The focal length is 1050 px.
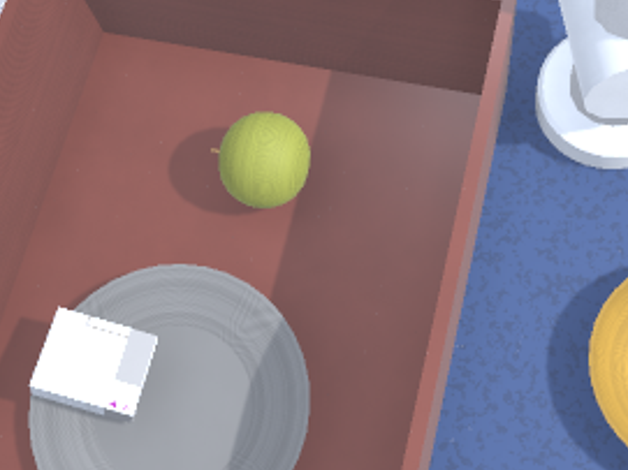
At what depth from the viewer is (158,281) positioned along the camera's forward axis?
90.5 cm

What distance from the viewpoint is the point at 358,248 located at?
91.2 cm

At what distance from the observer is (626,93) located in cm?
79.1

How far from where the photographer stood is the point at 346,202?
92.7 cm

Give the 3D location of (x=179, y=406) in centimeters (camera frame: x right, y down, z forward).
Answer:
(-11.2, 14.2, 88.2)

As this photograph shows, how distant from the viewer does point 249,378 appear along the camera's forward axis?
0.883 metres

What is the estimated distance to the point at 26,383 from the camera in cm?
90.8

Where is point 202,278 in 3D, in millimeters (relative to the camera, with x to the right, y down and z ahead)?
(-96, 37, 900)

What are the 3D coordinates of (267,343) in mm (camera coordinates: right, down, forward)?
(-39, 90, 881)

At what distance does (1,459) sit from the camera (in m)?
0.889

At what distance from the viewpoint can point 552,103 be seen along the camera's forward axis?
90.0 centimetres

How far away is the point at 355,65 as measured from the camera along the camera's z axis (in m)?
0.950
